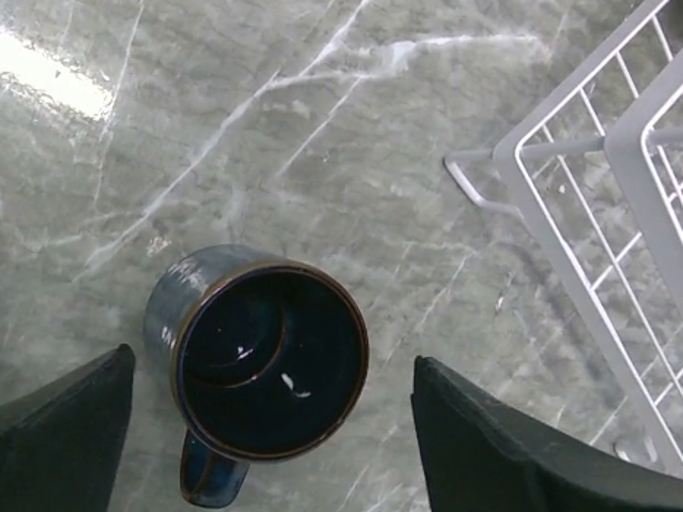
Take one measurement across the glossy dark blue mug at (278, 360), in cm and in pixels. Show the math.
Real span ≈ 6.3 cm
Opposite edges: (169, 388), (366, 339)
Span in pixels = sqrt((366 - 169)^2 + (388 - 339)^2) = 203 px
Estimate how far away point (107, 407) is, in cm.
13.0
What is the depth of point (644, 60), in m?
0.318
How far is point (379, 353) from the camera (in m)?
0.282
